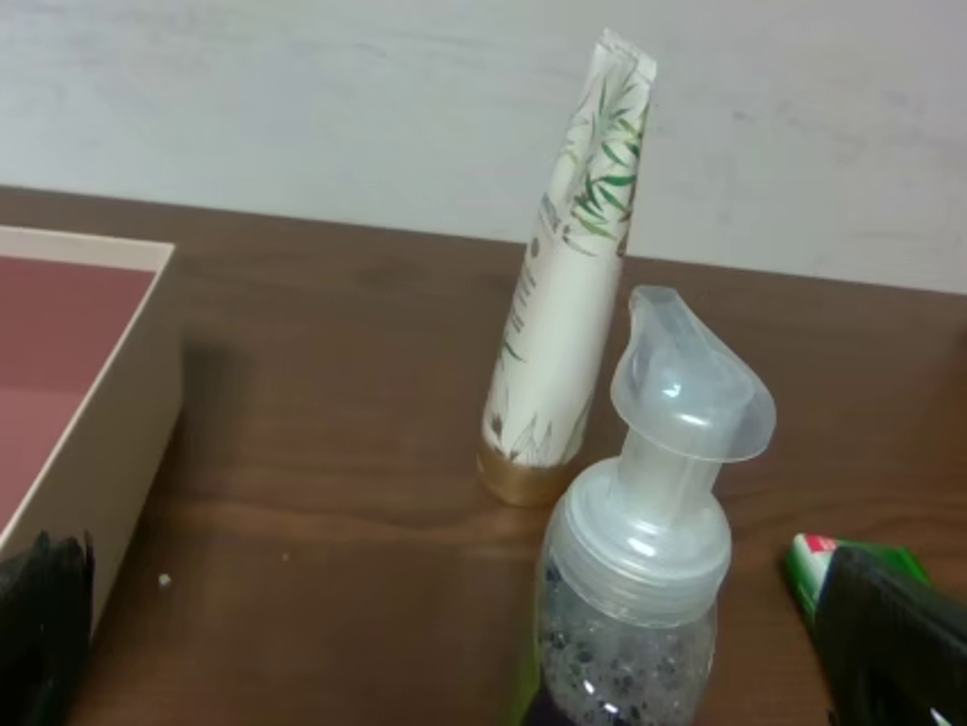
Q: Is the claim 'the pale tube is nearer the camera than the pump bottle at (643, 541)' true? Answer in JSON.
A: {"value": "no"}
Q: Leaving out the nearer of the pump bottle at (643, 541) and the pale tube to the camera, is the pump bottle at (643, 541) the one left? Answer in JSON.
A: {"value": "no"}
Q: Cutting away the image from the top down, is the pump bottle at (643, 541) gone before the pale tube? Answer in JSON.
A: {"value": "no"}
